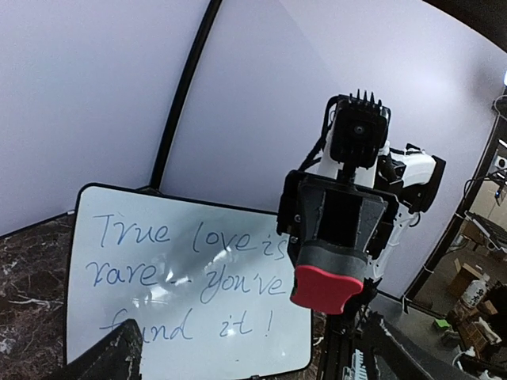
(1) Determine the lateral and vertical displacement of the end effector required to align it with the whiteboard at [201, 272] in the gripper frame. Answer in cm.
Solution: Left 7.3 centimeters / down 18.9 centimeters
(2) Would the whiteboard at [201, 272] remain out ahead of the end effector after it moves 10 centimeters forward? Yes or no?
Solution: Yes
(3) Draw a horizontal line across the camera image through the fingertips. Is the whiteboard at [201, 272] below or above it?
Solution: Above
